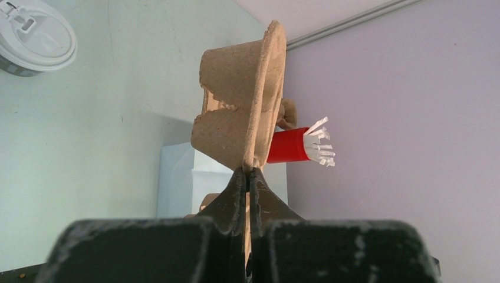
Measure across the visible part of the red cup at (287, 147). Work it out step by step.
Real size ≈ 10.0 cm
Edge pixels: (286, 130), (289, 161)
Size in the image = √((289 - 286)² + (161 - 130)²) = 31 px
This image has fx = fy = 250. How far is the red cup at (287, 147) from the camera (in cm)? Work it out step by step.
Depth = focal length · real size / size in the image = 250 · 10.0 / 31 = 80.6 cm
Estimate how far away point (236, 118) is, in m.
0.146
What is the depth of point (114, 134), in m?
0.469
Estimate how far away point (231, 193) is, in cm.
10.2
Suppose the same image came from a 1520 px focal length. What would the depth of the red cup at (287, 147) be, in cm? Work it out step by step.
Depth = focal length · real size / size in the image = 1520 · 10.0 / 31 = 490.3 cm
